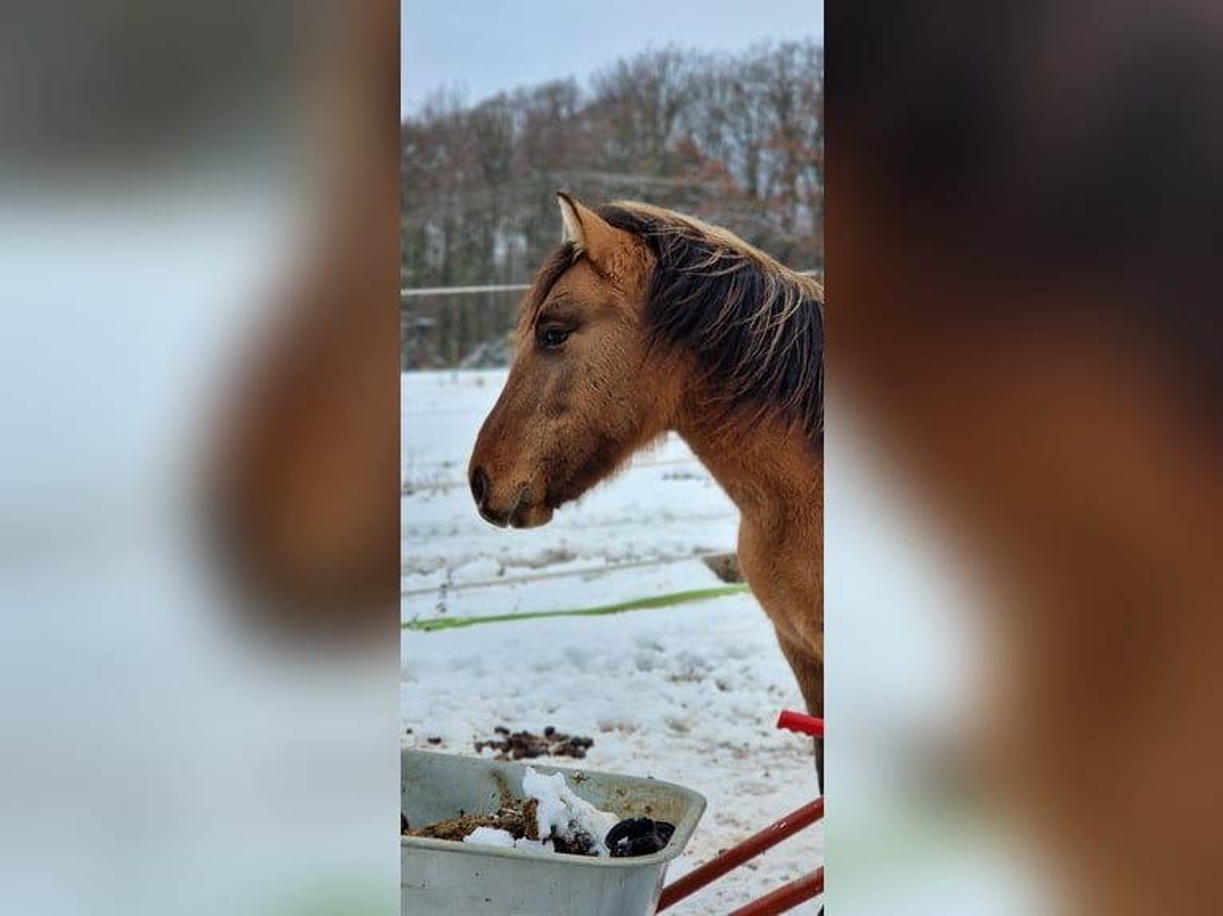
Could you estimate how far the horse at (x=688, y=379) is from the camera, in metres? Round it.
The camera is 3.09 m from the horse at (x=688, y=379).
